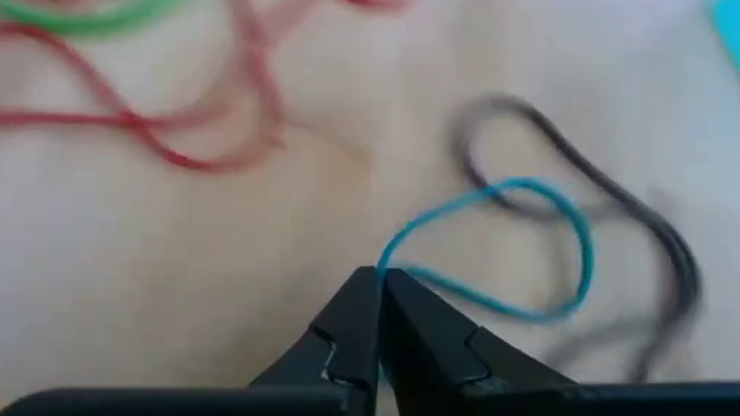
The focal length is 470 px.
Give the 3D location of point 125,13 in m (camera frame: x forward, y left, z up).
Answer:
(0.129, 0.069, 0.055)

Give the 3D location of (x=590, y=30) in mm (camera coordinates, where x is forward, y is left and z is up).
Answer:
(173, -79, 64)

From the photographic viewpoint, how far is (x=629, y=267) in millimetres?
138

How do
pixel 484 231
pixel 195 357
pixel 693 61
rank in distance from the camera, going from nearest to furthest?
pixel 195 357 → pixel 484 231 → pixel 693 61

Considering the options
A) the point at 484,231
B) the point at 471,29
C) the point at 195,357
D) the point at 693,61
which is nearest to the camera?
the point at 195,357

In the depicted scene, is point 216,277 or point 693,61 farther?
point 693,61

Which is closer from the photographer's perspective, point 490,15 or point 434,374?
point 434,374

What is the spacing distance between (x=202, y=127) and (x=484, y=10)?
0.104 metres

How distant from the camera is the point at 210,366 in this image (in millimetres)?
101

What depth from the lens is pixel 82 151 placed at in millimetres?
112

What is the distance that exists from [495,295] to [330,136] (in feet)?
0.203

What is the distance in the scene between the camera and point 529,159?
0.144 m

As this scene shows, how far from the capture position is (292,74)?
0.135 m

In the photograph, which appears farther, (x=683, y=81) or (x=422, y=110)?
(x=683, y=81)

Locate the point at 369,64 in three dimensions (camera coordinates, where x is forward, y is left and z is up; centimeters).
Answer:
(14.3, 0.0, 4.4)

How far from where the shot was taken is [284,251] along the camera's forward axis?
0.115m

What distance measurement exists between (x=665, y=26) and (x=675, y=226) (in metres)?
0.085

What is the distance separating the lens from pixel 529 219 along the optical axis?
136 millimetres

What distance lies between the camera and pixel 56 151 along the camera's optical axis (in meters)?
0.110

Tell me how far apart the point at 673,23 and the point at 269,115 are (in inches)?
6.36

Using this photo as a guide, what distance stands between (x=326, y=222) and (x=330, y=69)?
0.158 feet

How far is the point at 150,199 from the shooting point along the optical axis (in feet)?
0.365

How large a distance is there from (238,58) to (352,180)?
4.8cm
